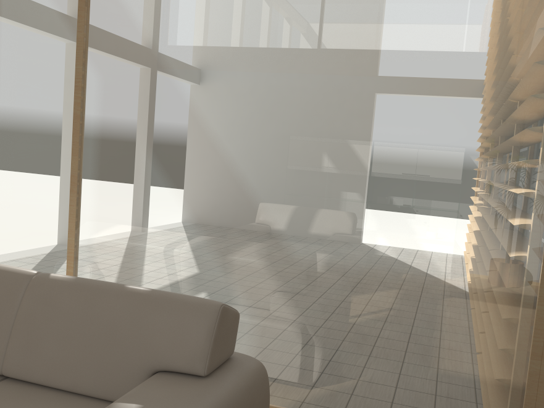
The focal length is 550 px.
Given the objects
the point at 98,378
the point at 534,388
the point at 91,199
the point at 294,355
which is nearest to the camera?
the point at 98,378

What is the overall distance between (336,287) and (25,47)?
2.33 m

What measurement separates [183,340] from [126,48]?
177 cm

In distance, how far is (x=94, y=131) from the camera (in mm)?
3182

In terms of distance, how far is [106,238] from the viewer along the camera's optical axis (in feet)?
10.5

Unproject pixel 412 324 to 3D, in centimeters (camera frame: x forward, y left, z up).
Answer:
(267, -69, -60)

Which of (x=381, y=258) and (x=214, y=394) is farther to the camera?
(x=381, y=258)

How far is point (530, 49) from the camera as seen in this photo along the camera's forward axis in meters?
2.44

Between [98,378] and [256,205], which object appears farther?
[256,205]

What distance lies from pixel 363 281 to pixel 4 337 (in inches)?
64.7

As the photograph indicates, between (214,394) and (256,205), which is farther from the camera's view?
(256,205)

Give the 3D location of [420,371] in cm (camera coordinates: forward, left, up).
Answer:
(267, -73, -83)

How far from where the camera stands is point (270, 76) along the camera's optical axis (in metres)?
2.83

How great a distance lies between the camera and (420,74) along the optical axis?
260 centimetres

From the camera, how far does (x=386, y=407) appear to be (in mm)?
2733

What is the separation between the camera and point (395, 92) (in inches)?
104

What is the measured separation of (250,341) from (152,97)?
1.44 metres

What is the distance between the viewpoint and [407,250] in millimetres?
2658

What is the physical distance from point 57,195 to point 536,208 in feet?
8.65

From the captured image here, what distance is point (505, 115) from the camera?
249cm

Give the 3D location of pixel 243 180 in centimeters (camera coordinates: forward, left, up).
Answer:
(291, 15, 12)

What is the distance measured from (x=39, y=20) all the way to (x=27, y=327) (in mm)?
1920

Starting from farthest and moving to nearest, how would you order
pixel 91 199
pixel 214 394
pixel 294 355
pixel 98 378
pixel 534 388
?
pixel 91 199 → pixel 294 355 → pixel 534 388 → pixel 98 378 → pixel 214 394
